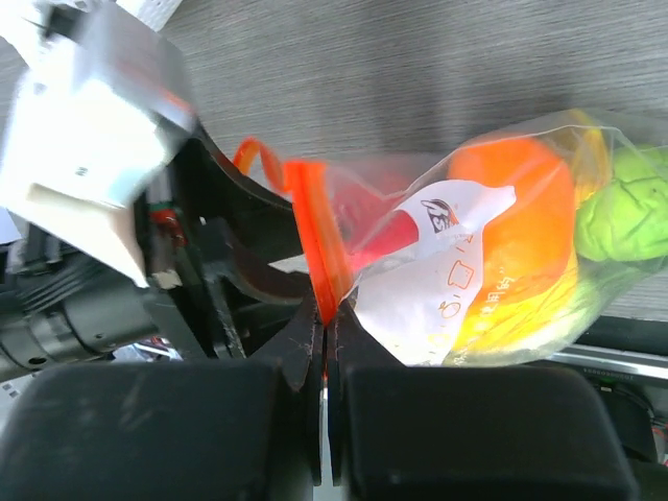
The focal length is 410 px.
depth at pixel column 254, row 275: 152 millimeters
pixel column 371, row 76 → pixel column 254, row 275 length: 214 millimeters
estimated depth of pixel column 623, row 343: 319 millimeters
